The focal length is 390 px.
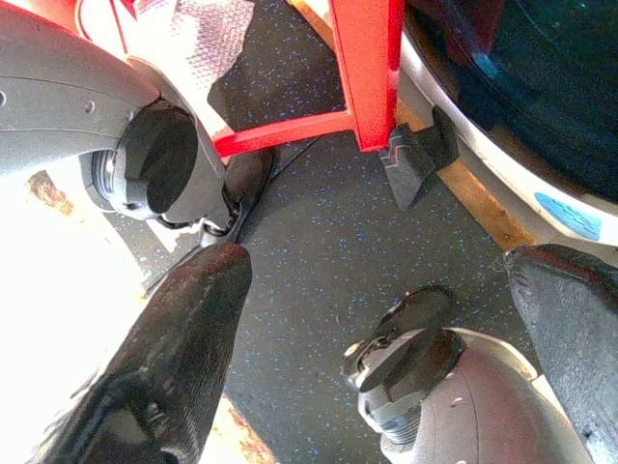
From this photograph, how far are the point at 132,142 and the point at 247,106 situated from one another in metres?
0.413

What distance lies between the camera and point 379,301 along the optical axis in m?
0.600

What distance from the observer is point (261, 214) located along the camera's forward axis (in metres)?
0.624

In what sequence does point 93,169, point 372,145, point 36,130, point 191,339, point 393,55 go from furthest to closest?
point 372,145, point 393,55, point 93,169, point 36,130, point 191,339

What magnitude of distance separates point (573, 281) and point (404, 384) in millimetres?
180

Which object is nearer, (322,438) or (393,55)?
(393,55)

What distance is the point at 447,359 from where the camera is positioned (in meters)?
0.233

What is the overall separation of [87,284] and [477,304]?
2.202ft

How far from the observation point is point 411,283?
1.941 feet

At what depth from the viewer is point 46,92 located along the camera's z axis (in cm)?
17.0

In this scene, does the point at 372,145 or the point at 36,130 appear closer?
the point at 36,130

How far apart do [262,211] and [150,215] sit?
0.350 metres

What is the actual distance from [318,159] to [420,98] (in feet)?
0.684

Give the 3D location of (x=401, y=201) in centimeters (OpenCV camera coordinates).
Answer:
(13.5, -3.9, 57.3)

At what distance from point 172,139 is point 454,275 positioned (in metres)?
0.463

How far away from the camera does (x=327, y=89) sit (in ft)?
1.987

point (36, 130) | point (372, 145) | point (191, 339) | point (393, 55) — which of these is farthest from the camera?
point (372, 145)

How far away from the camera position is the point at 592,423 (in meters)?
0.072

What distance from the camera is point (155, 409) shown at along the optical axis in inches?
2.38

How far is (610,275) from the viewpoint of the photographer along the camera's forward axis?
0.240 ft

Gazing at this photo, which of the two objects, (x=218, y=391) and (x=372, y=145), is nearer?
(x=218, y=391)

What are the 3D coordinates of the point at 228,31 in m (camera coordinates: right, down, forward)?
(-0.129, -0.313, 0.618)

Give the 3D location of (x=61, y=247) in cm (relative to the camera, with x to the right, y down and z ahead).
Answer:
(-45.4, 3.6, 70.8)
